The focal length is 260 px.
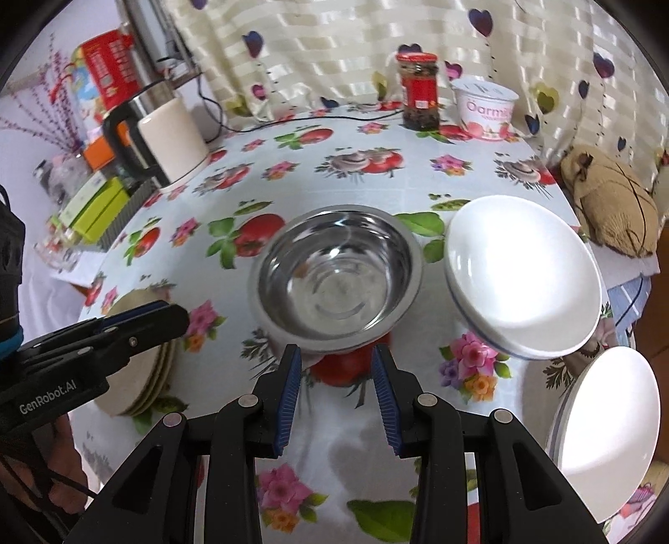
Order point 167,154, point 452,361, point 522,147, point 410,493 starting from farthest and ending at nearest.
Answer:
point 167,154
point 522,147
point 452,361
point 410,493

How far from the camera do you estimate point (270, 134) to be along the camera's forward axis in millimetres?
470

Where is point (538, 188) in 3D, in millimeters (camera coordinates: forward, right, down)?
(234, 261, -123)

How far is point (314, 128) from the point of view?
1.431 ft

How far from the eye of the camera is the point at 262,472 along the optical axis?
146mm

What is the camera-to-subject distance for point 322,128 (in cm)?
42.8

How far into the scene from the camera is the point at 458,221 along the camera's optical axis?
13.7 cm

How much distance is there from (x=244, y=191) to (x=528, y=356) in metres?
0.378

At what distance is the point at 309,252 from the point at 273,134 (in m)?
0.393

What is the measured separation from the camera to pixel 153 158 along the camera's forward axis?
1.222 ft

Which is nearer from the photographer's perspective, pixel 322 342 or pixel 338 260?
pixel 322 342

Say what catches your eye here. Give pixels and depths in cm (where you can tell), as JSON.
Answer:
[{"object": "white bowl", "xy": [523, 276], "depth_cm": 14.4}, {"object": "plates", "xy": [142, 377]}]

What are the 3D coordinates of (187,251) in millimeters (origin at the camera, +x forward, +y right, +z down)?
(302, -194, -44)

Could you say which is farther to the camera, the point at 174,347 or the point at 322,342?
the point at 174,347

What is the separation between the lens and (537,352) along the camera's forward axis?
89mm

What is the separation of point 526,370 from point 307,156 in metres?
0.390

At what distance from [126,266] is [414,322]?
1.471ft

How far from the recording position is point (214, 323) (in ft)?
0.746
